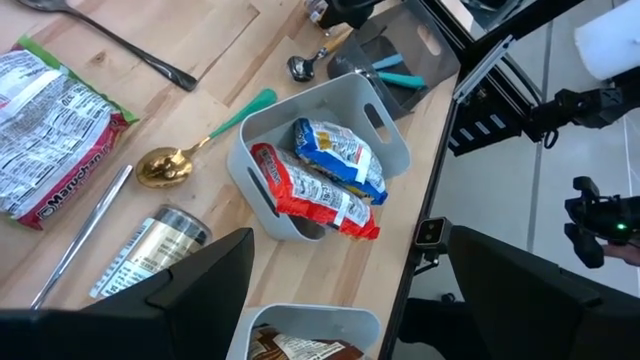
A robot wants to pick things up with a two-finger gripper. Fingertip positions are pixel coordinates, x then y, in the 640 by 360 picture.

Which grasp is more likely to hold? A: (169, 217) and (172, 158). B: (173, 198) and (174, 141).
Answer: B

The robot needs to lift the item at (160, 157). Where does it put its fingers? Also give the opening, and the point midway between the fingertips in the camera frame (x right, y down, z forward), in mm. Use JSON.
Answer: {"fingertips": [[143, 145], [183, 194]], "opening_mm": 61, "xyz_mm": [-159, -13, 321]}

